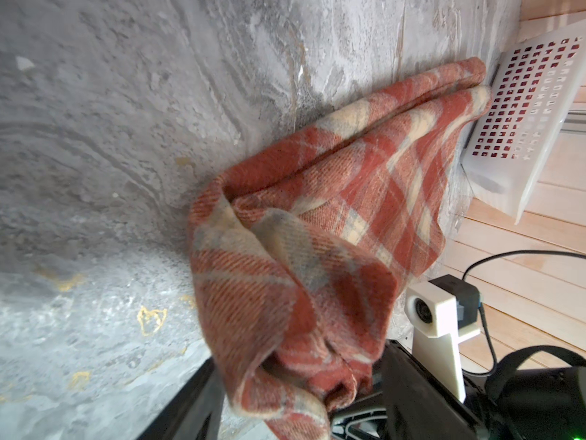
Prompt: Is a white basket in the frame? Yes or no?
Response: Yes.

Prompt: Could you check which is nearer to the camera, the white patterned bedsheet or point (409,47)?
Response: I can't find the white patterned bedsheet in this picture.

Prompt: Please tell me the depth of point (491,166) as seen from the camera. I need it in millimetres.
Response: About 370 mm.

